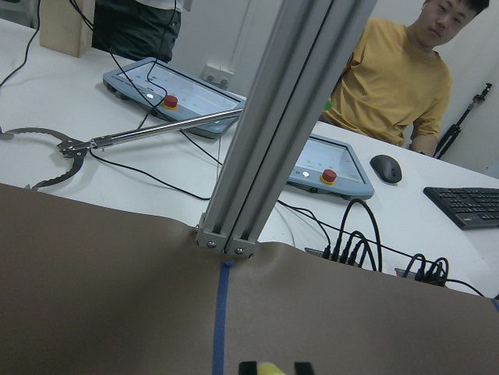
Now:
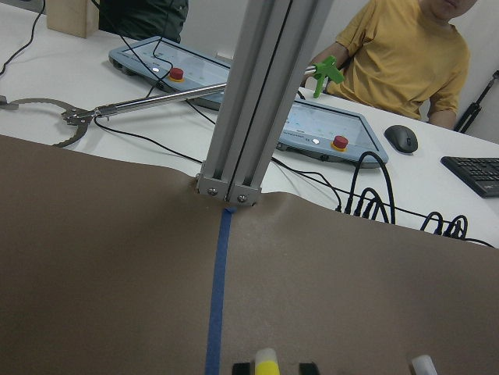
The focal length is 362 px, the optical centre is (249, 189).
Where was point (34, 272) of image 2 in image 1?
[42, 340]
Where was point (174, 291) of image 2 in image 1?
[176, 355]
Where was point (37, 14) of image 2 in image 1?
[32, 31]
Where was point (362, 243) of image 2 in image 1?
[352, 294]
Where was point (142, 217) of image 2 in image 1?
[144, 274]
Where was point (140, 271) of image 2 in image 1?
[144, 335]
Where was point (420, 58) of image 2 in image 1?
[405, 85]
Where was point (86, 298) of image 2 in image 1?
[93, 367]
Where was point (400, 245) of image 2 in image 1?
[387, 295]
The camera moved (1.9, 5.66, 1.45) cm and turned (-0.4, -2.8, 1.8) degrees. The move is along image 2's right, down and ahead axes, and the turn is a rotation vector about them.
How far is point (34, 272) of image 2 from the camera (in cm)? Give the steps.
In image 1: (42, 340)
Lens distortion: small
Without the rotation = (42, 340) rotated by (0.4, 2.8, -1.8) degrees = (70, 339)
Parallax in y = 339 − 272 = 67 px
Pixels from centre = 339 − 189 = 150 px
Depth = (focal length × move down − pixels from centre × move ahead) / parallax = (362 × 5.66 − 150 × 1.45) / 67 = (2048.92 − 217.5) / 67 = 1831.42 / 67 = 27.3 cm
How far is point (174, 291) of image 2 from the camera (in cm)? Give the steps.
In image 1: (176, 355)
Lens distortion: small
Without the rotation = (176, 355) rotated by (0.4, 2.8, -1.8) degrees = (200, 353)
Parallax in y = 353 − 291 = 62 px
Pixels from centre = 353 − 189 = 164 px
Depth = (focal length × move down − pixels from centre × move ahead) / parallax = (362 × 5.66 − 164 × 1.45) / 62 = (2048.92 − 237.8) / 62 = 1811.12 / 62 = 29.2 cm
